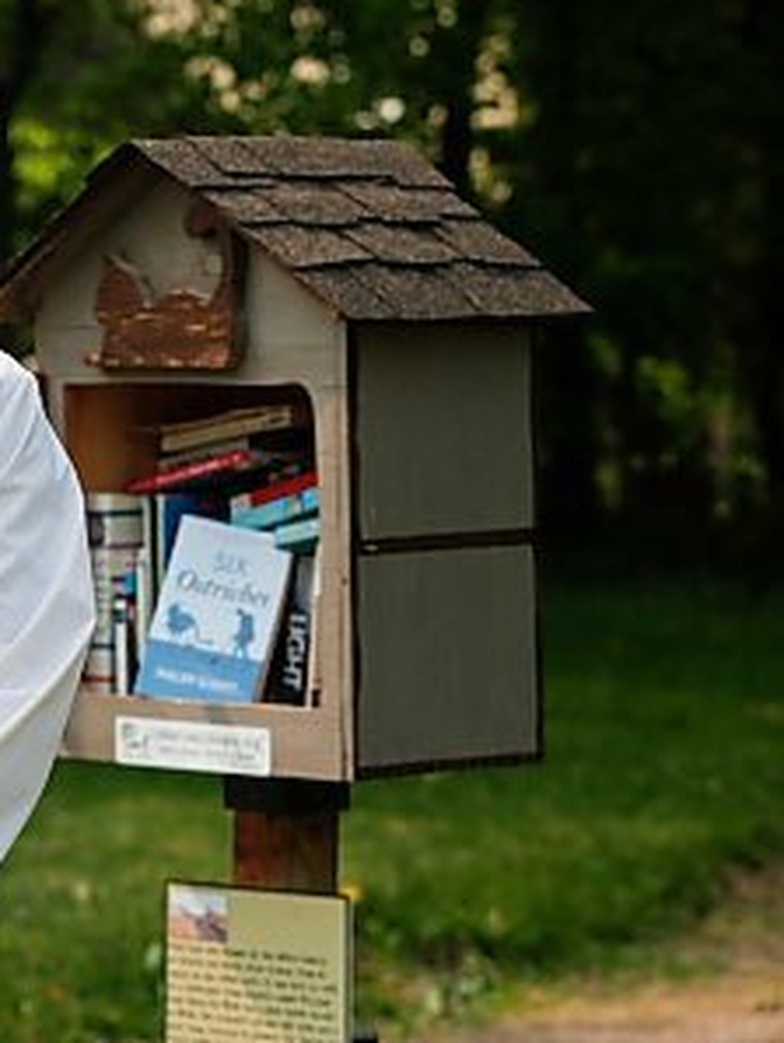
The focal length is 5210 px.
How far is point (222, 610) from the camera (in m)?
8.426
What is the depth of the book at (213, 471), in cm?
857.5
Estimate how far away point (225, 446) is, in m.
8.493
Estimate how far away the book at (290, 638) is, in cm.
835.8
